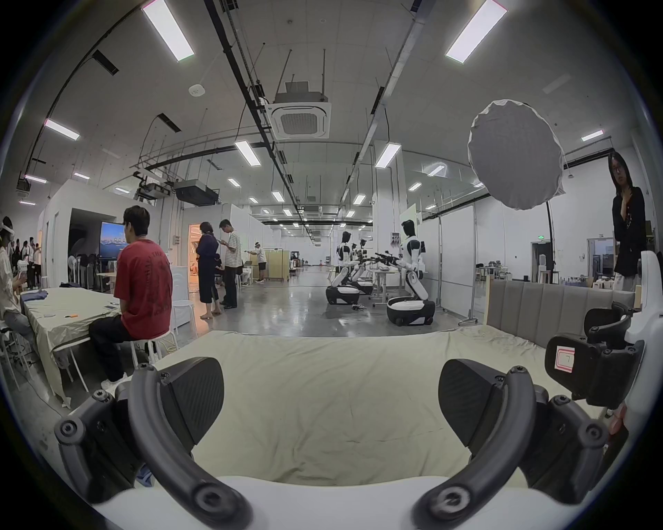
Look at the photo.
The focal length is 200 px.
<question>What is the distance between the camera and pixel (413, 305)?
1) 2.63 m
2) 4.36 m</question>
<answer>1) 2.63 m</answer>
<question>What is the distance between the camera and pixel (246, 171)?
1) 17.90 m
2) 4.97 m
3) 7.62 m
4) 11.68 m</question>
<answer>3) 7.62 m</answer>
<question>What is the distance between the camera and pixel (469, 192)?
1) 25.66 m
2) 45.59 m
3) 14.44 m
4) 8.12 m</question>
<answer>4) 8.12 m</answer>
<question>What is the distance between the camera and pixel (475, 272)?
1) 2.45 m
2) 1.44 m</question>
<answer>1) 2.45 m</answer>
